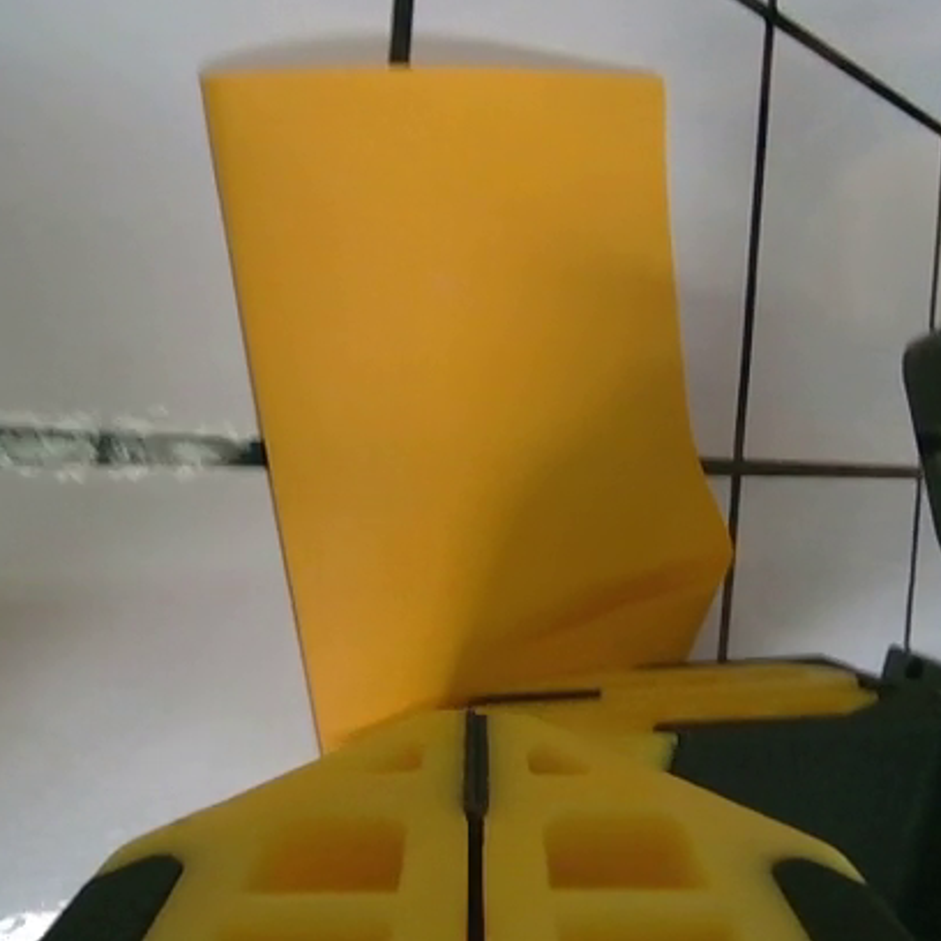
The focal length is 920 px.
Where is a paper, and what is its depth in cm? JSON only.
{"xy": [464, 372], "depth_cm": 14.6}
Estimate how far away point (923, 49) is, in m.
0.253
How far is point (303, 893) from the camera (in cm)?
6.0
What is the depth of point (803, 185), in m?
0.213
